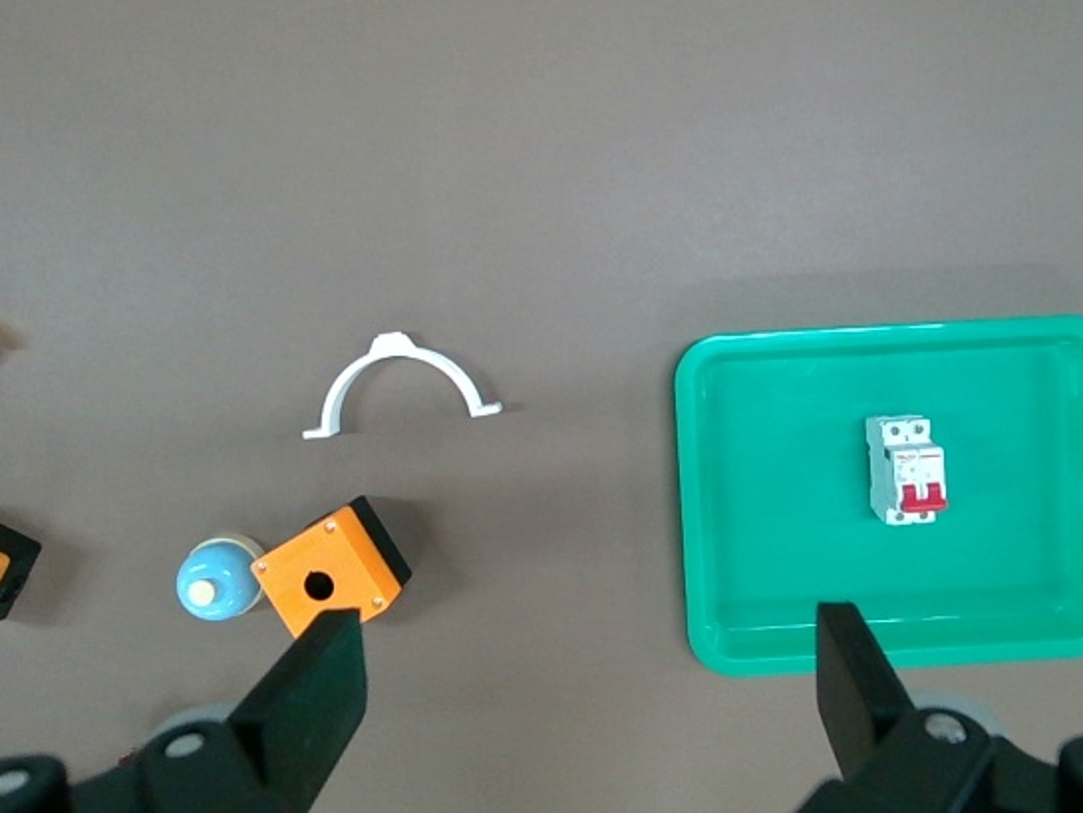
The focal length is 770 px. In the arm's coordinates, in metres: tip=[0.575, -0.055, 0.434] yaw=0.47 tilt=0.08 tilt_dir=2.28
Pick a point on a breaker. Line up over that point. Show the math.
Breaker: pixel (909, 468)
Spot straight below the gripper: (631, 392)
Error right in the picture ~ 0.195 m
Error up in the picture ~ -0.049 m
Picture right, in the arm's axes = (cos(yaw), sin(yaw)) = (cos(0.47), sin(0.47)) = (0.892, 0.453)
Picture up, in the arm's axes = (-sin(yaw), cos(yaw)) = (-0.453, 0.892)
Move = error right * picture right + error up * picture up = 0.195 * (0.892, 0.453) + (-0.049) * (-0.453, 0.892) = (0.196, 0.045) m
Target = tip + move = (0.575, -0.055) + (0.196, 0.045) = (0.771, -0.010) m
Distance to move = sqrt(0.196**2 + 0.045**2) = 0.201 m
Lined up before moving (within 0.02 m)? 0.201 >= 0.02, so no
